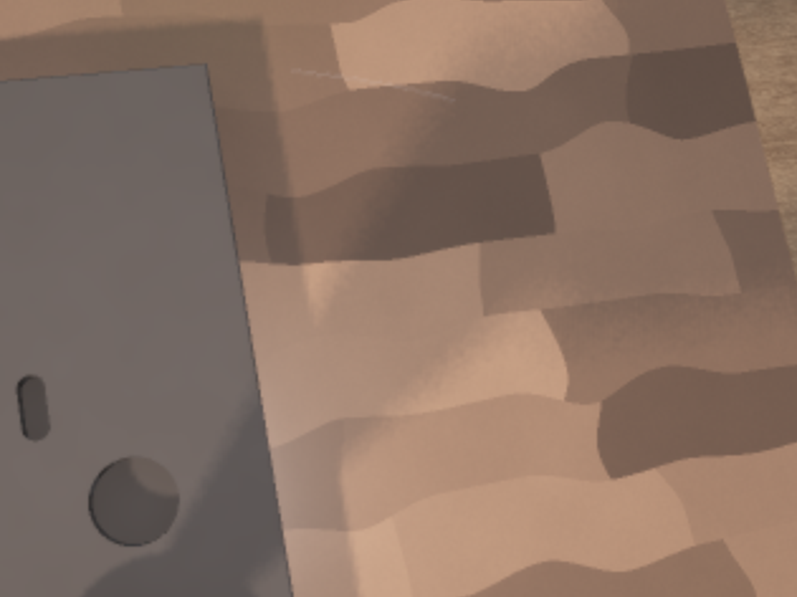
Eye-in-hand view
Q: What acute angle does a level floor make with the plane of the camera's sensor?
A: about 19 degrees
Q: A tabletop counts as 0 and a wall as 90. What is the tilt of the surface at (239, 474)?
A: about 0 degrees
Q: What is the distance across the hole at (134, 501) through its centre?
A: about 1.4 cm
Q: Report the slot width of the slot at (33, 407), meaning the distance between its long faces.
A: about 0.4 cm
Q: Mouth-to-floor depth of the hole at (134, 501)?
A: about 0.5 cm
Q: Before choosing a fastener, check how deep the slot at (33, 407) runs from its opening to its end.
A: about 0.4 cm
